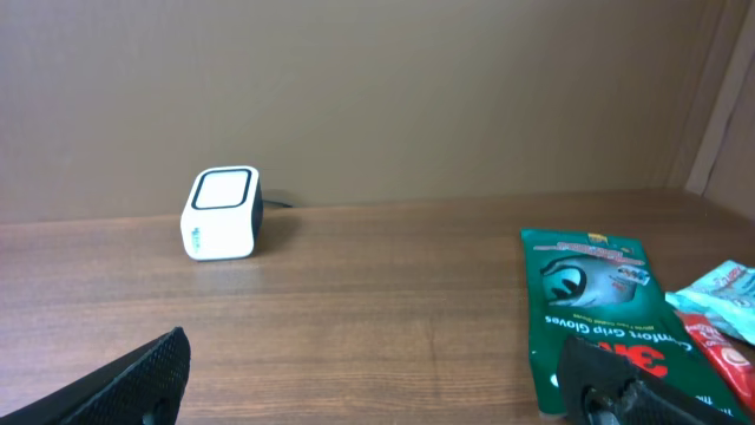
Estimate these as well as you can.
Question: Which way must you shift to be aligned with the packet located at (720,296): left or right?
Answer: It's right for the packet located at (720,296).

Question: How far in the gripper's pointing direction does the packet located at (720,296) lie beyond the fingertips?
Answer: 8.3in along the approach axis.

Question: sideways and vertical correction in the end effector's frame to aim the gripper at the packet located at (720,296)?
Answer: It's 12.3in to the right and 5.6in down.

